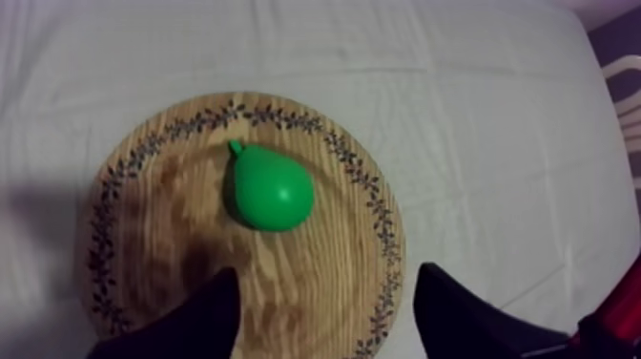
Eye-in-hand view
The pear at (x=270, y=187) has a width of 85 millimetres.
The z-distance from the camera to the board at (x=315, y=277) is 354 millimetres.
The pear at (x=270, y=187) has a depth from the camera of 313 millimetres.
